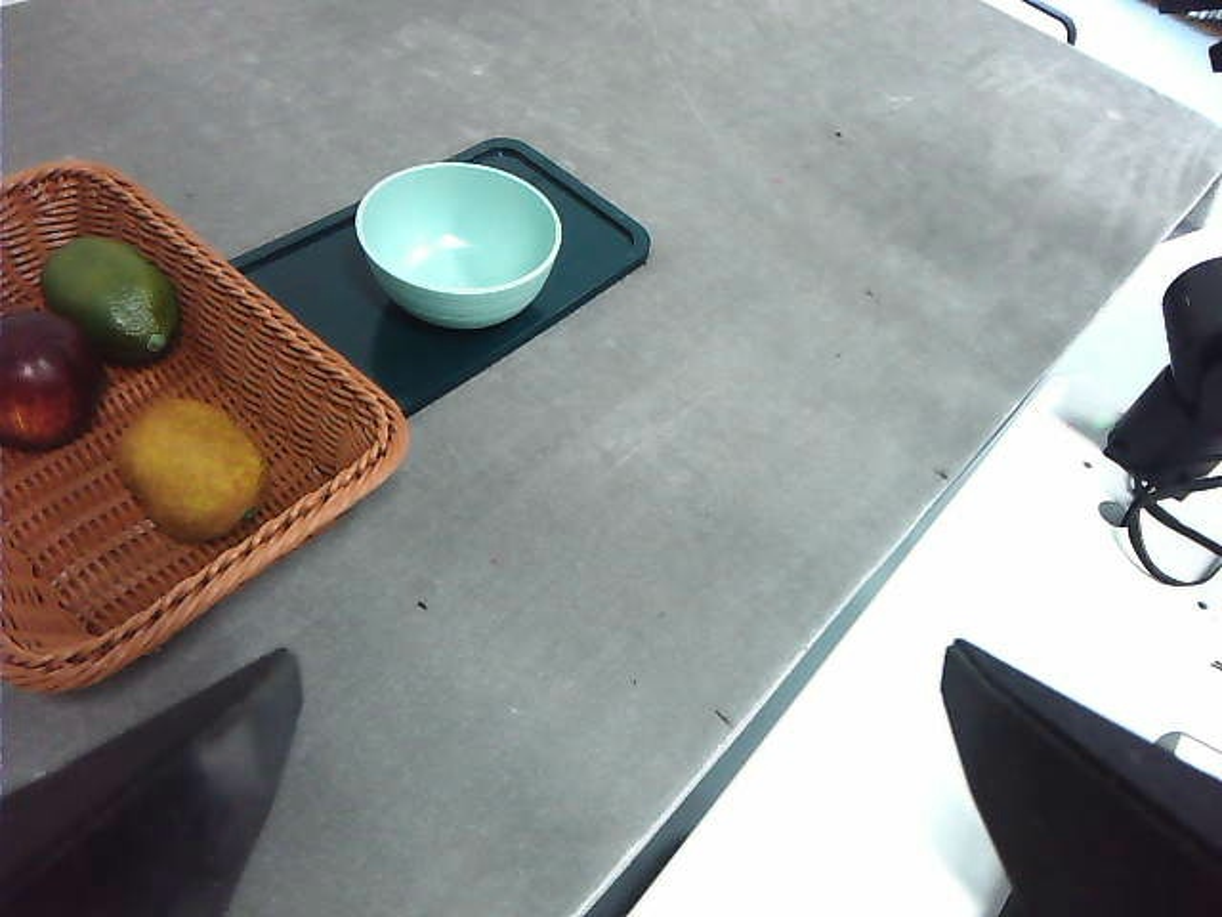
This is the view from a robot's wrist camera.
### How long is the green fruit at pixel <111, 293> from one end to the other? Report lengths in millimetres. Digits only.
76

